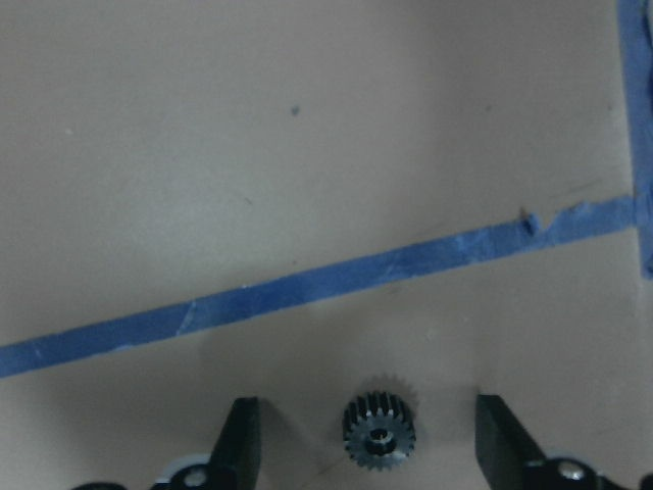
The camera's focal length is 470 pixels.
The real-world distance between the point at (262, 306) and the point at (233, 103) is approximately 59 millimetres.
The point at (262, 306) sits 143 millimetres from the camera.
distance from the point at (198, 418) to the point at (141, 389) is roughly 20 millimetres
Comparing the point at (114, 422) with the point at (233, 103), the nearer to the camera is the point at (233, 103).
In camera coordinates, the point at (561, 265) has a depth of 140 millimetres.
In the real scene, the point at (561, 265) and the point at (114, 422) are separated by 147 millimetres, point to point.
